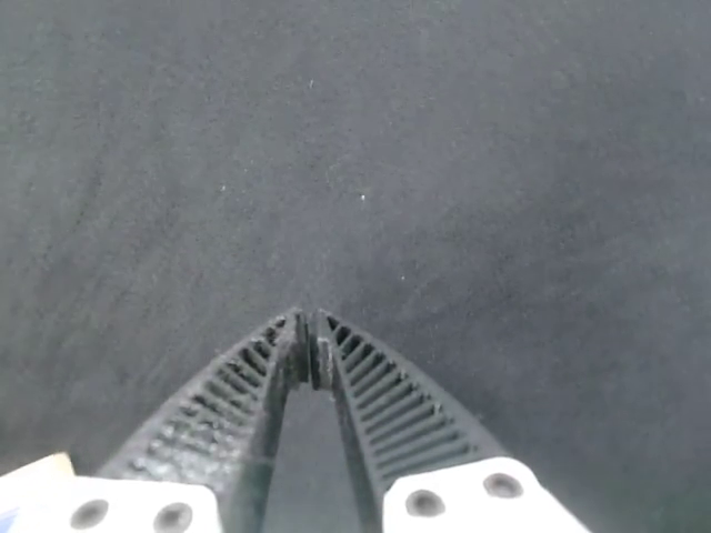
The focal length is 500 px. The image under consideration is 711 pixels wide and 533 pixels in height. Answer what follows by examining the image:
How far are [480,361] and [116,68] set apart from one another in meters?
0.165

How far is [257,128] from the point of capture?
0.180 m

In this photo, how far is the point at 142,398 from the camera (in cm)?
15.7

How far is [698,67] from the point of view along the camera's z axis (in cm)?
18.4

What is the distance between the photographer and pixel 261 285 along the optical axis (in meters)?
0.165

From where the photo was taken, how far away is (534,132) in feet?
0.584

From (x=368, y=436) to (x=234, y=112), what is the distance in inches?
5.21

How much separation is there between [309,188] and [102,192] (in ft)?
0.232

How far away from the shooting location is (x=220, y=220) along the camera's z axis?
171 millimetres

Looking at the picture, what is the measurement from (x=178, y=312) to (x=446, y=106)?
117mm

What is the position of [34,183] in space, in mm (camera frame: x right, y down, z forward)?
(-108, -26, 175)

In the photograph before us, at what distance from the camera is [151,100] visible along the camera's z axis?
18.3 centimetres

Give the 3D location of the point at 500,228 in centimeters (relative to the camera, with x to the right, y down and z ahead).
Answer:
(5.1, -1.0, 16.9)

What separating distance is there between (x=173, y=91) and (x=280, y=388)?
125 millimetres

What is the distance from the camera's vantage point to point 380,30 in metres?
0.189

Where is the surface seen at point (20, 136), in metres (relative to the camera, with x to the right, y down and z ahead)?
(-0.117, -0.044, 0.180)

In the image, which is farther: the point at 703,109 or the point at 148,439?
the point at 703,109

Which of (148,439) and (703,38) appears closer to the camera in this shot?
(148,439)

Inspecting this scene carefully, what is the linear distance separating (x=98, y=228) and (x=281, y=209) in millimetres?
62

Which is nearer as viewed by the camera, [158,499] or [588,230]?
[158,499]

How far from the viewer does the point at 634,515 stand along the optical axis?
0.483 ft
